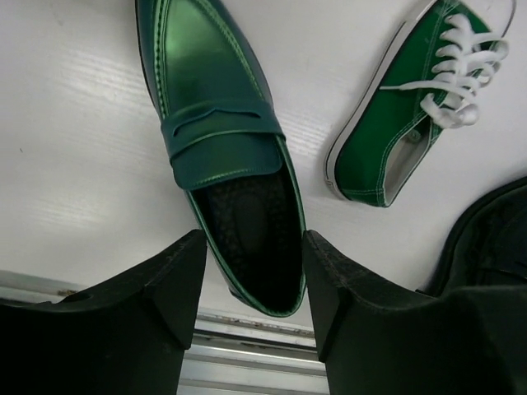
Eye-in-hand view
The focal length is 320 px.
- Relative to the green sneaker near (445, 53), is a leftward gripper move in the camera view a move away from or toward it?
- Away from
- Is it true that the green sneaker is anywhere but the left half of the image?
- Yes
